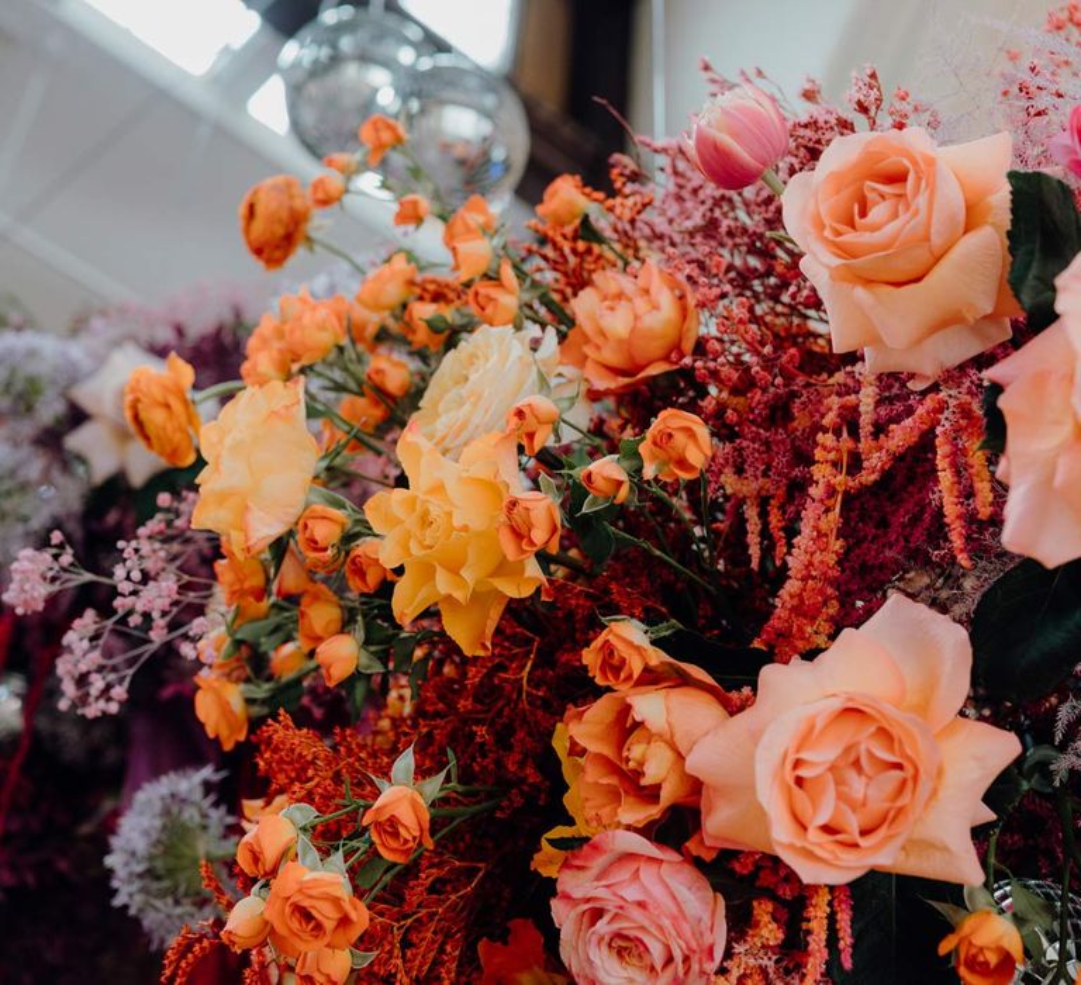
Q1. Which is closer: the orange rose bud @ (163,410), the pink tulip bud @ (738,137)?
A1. the pink tulip bud

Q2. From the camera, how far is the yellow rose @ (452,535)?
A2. 25.6 inches

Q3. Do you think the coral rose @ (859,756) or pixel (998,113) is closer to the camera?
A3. the coral rose @ (859,756)

